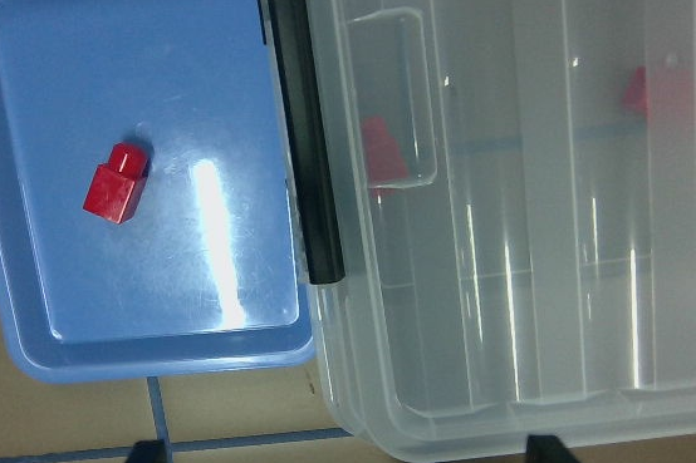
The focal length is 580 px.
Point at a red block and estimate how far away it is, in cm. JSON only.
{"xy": [119, 181], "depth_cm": 43.3}
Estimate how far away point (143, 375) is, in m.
0.475
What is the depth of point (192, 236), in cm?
47.3
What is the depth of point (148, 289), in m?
0.484
